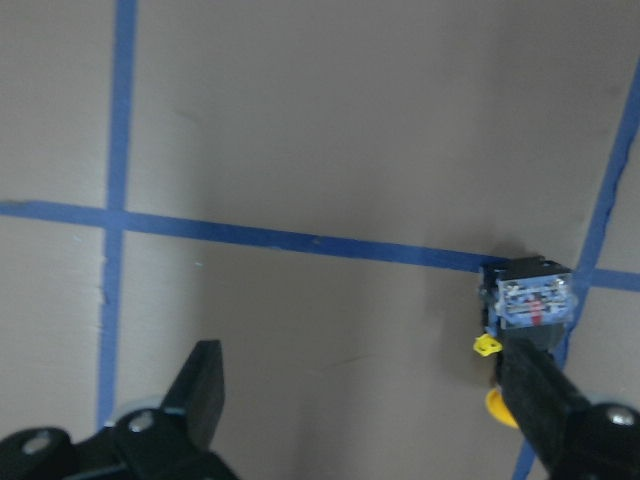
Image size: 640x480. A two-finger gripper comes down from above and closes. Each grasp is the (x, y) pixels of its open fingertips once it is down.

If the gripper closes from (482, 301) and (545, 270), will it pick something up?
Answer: No

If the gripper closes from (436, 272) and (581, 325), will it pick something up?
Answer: Yes

